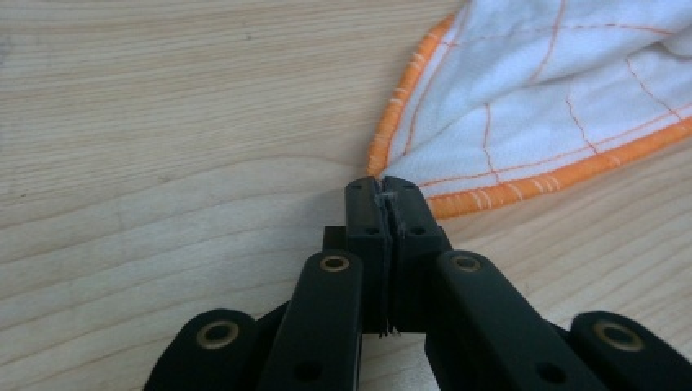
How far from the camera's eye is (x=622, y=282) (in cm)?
11.5

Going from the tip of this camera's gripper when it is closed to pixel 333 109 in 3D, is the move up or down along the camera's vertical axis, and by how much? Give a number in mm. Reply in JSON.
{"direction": "up", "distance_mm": 40}

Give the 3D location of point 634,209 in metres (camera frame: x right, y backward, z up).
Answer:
(0.104, -0.127, -0.005)

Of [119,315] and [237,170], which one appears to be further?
[237,170]

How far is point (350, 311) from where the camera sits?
5.8 centimetres

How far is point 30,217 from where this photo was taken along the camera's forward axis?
4.34 inches

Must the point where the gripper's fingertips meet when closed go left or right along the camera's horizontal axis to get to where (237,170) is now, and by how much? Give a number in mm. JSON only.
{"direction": "left", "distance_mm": 47}

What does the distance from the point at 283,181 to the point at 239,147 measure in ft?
0.069

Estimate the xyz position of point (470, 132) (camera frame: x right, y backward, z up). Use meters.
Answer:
(0.043, -0.121, 0.022)

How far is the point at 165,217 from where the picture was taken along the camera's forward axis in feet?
0.370

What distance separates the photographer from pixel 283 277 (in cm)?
10.8

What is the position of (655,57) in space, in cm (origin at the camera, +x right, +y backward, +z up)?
(13.9, -15.8, 6.2)

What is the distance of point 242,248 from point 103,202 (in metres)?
0.048

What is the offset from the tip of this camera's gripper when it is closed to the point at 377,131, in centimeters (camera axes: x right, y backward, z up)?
(0.2, -1.2, 3.0)

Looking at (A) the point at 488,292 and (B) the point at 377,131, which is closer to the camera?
(A) the point at 488,292

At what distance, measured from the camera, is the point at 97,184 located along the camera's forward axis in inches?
4.55

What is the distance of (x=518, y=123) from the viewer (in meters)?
0.127

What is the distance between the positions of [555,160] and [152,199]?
0.141 meters

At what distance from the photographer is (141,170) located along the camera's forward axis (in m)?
0.119

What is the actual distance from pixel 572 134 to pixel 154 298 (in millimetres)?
150

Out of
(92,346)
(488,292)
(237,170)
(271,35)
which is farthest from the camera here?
(271,35)

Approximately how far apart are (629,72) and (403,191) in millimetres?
137

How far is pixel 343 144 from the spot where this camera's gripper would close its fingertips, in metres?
0.032

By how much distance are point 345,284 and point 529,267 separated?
0.078 metres

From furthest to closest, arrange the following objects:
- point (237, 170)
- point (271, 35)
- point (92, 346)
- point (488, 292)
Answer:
point (271, 35) > point (237, 170) > point (92, 346) > point (488, 292)

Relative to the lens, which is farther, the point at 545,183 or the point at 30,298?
the point at 545,183

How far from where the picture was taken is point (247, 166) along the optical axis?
122 millimetres
